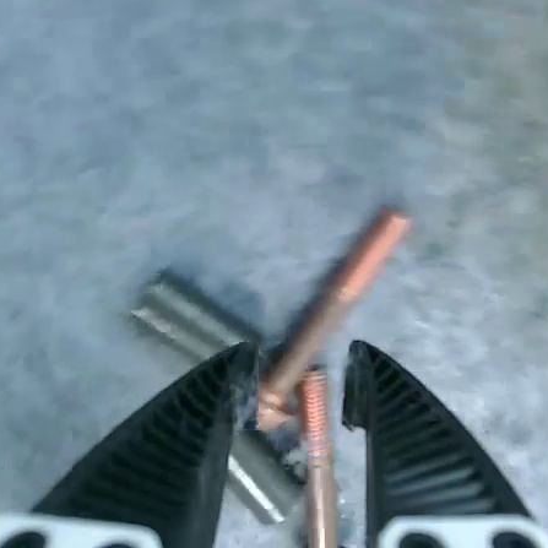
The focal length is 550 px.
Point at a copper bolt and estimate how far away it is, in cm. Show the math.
Position in the image: (368, 256)
Opposite edges: (259, 426), (395, 212)
Apparent size = √((395 − 259)² + (426 − 212)²) = 254 px
Actual size ≈ 7.4 cm
Distance from the camera = focal length × actual size ÷ apparent size = 550 × 7.4 ÷ 254 = 16.0 cm
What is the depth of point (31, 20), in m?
0.145
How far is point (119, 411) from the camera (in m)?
0.169
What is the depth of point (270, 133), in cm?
15.6
